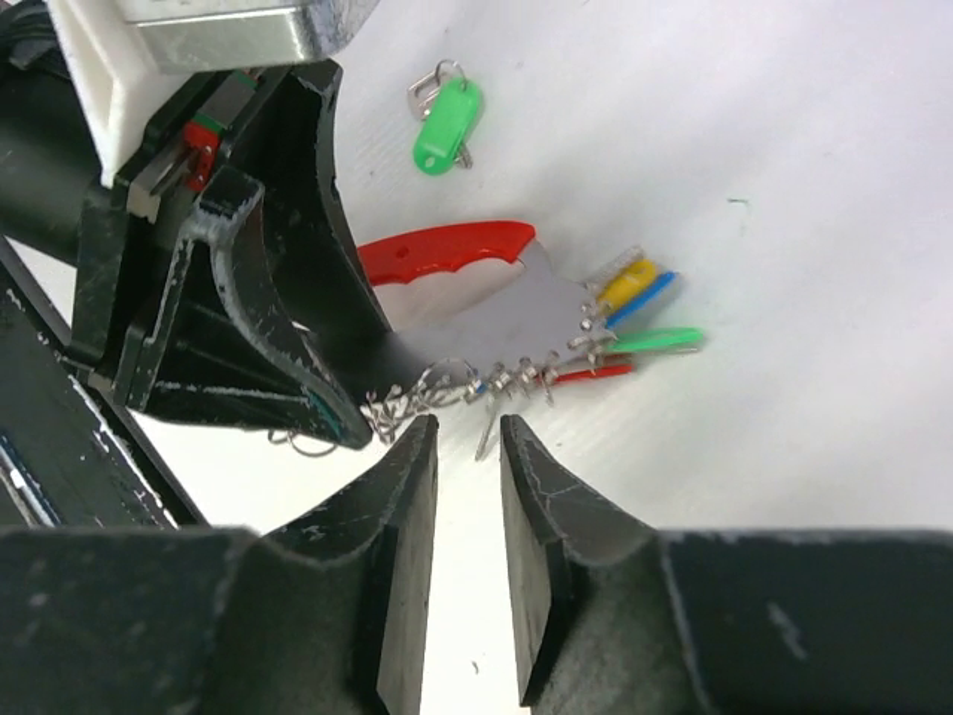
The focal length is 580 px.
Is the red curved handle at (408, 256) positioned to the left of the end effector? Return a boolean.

true

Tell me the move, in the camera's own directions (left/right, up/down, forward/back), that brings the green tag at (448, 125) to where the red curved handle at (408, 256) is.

1.6 centimetres to the left, 6.9 centimetres down and 2.7 centimetres back

